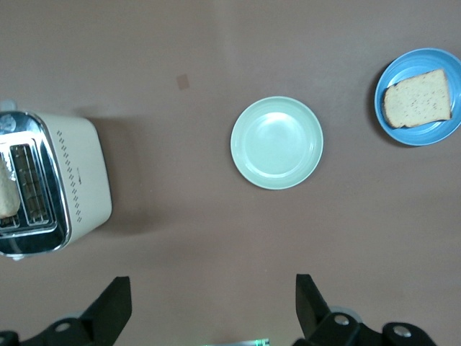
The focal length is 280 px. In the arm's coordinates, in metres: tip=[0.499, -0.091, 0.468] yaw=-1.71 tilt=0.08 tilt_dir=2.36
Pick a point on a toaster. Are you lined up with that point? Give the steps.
Toaster: pixel (52, 153)
Going straight down, the gripper lands at: (237, 172)
Error right in the image ≈ -0.303 m
Error up in the image ≈ 0.060 m
Image right, in the arm's axes = (cos(yaw), sin(yaw)) = (cos(-1.71), sin(-1.71)) = (-0.139, -0.990)
Image up, in the arm's axes = (-sin(yaw), cos(yaw)) = (0.990, -0.139)
Move = error right * image right + error up * image up = -0.303 * (-0.139, -0.990) + 0.060 * (0.990, -0.139) = (0.102, 0.292) m
Target = tip + move = (0.499, -0.091) + (0.102, 0.292) = (0.601, 0.201) m
Distance to move = sqrt(0.102^2 + 0.292^2) = 0.309 m
Lined up (within 0.02 m)? 0.309 >= 0.02, so no
